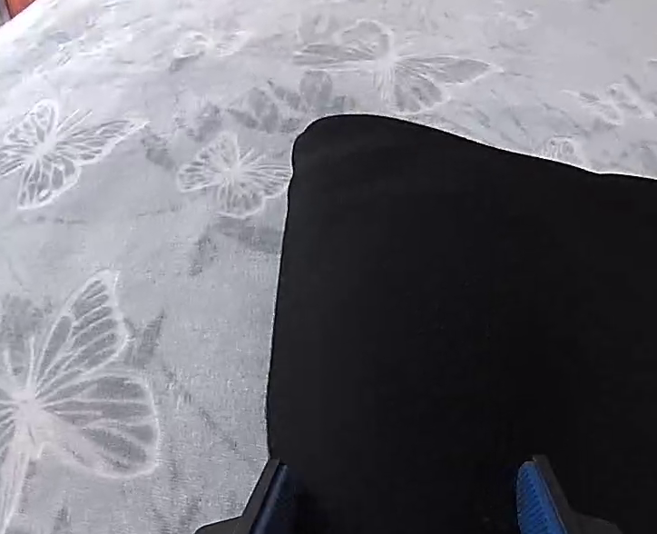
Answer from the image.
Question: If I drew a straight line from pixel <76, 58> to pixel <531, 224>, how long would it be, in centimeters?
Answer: Just about 43.8 centimeters.

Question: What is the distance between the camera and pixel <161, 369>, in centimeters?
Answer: The camera is 22.4 centimeters from pixel <161, 369>.

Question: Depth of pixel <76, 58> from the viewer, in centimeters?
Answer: Roughly 45.5 centimeters from the viewpoint.

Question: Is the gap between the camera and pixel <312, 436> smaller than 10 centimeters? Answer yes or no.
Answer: No

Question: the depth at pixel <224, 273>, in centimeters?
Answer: I'd estimate 25.9 centimeters.

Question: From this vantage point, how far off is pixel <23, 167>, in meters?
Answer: Approximately 0.338 meters.

